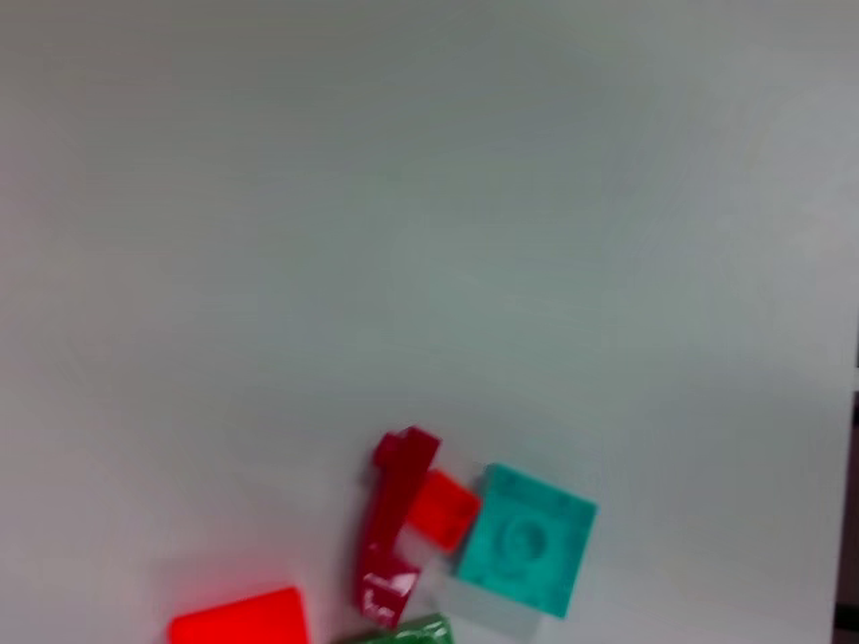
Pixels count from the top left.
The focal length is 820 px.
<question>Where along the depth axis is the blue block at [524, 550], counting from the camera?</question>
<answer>Depth: 22.2 centimeters.</answer>
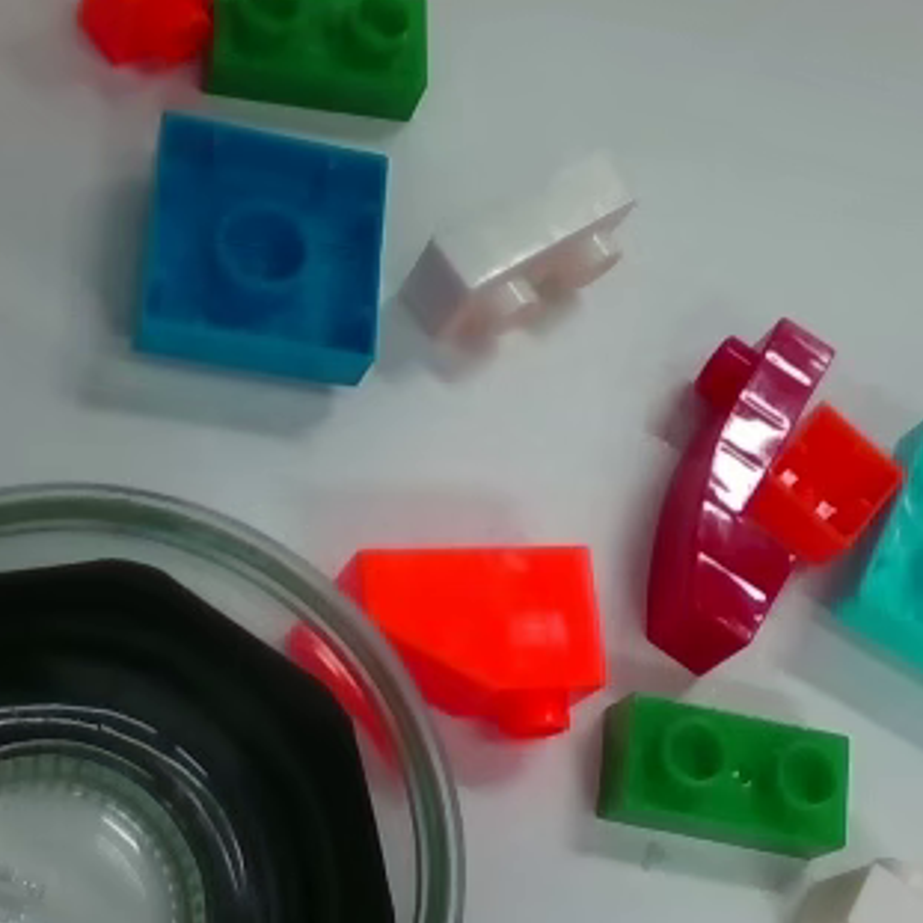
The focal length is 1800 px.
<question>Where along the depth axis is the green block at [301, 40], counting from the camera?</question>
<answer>Depth: 25.7 centimeters.</answer>
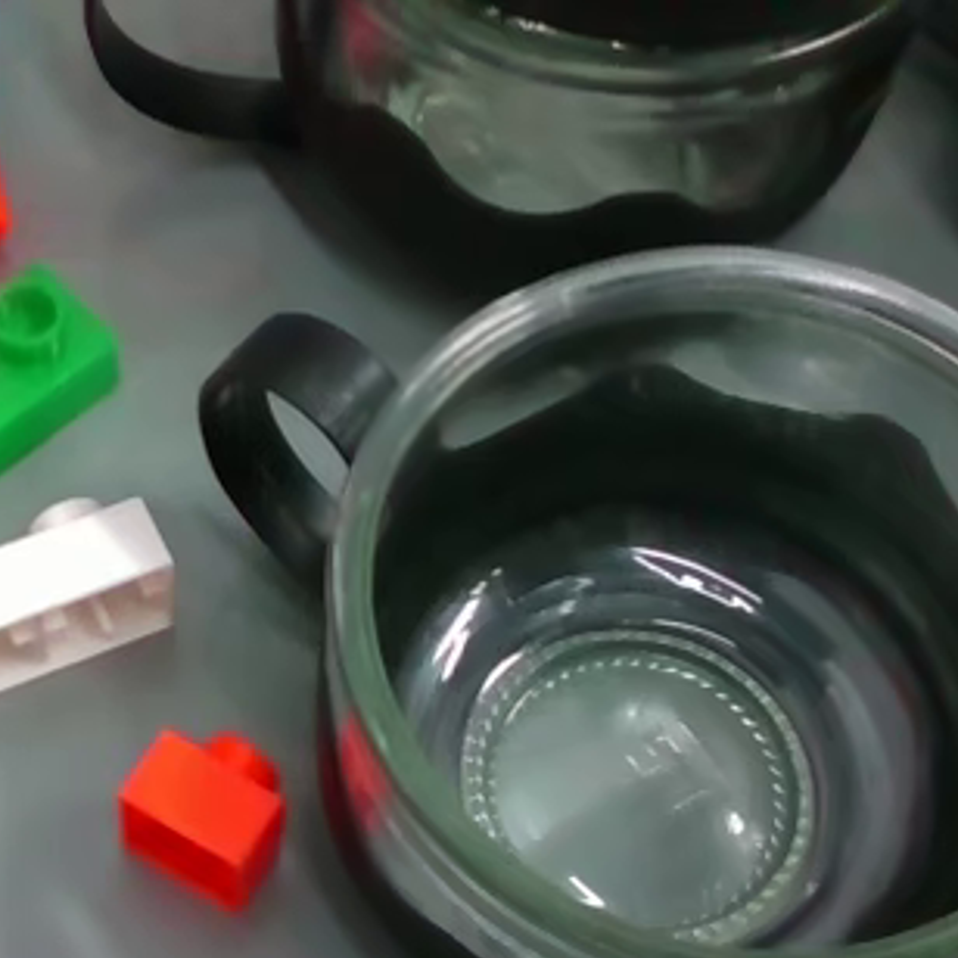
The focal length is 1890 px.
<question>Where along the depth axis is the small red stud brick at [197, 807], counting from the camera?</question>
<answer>Depth: 20.1 centimeters.</answer>
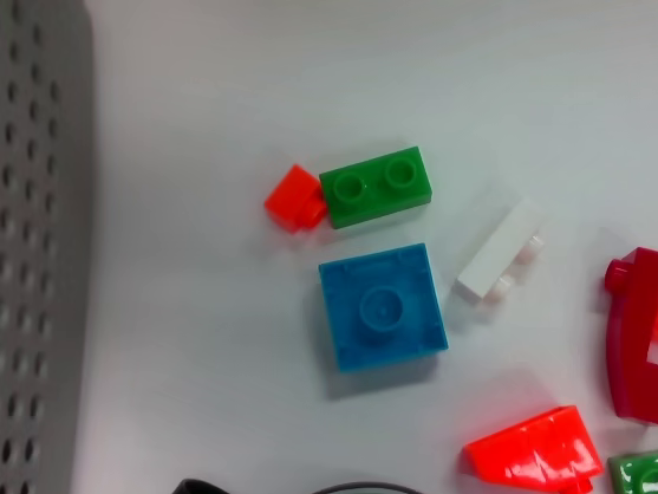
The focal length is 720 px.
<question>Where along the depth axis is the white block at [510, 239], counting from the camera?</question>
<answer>Depth: 20.8 centimeters.</answer>
